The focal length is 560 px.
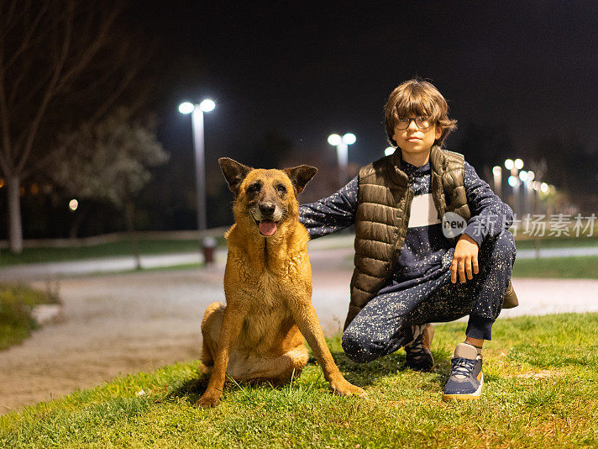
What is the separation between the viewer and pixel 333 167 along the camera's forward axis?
13.5 m

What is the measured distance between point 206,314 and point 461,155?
1631mm

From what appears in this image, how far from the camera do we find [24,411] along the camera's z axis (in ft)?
11.7

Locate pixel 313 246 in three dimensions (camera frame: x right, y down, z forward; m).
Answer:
(0.39, 0.59, 14.79)

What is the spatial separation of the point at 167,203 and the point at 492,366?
74.4 ft

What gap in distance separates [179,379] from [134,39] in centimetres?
1483

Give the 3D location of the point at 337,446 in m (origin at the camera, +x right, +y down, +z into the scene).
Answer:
(0.15, 0.88, 2.20)

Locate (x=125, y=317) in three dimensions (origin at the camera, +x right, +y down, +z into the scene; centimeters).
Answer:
(-225, 121, 723)

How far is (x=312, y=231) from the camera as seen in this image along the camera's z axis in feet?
9.83

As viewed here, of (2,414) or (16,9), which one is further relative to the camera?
(16,9)

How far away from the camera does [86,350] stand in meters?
5.69

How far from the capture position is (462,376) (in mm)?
2697

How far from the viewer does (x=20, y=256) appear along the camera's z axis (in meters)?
16.4

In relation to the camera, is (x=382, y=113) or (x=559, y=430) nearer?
(x=559, y=430)

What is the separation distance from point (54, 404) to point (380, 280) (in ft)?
7.61

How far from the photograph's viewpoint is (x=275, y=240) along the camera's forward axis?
8.31 ft

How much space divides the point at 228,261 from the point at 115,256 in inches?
630

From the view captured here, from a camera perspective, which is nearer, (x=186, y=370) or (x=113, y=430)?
(x=113, y=430)

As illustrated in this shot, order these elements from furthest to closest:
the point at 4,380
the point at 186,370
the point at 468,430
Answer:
the point at 4,380, the point at 186,370, the point at 468,430

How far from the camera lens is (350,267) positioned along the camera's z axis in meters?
10.3

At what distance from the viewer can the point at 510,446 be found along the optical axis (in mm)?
2172

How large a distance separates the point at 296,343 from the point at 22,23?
16.1m

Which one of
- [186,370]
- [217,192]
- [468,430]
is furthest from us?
[217,192]
